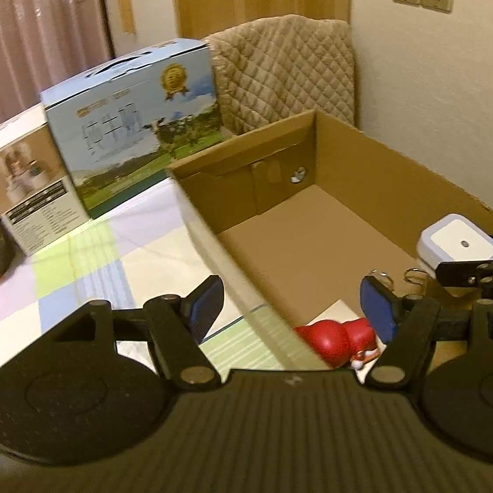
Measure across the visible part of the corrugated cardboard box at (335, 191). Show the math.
True size ≈ 21.5 cm
Endpoints: (302, 114), (369, 271)
Size in pixels = √((369 - 302)² + (271 - 114)²) = 171 px
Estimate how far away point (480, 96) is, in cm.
63.7
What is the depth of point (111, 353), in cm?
6.0
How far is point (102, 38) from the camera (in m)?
1.025
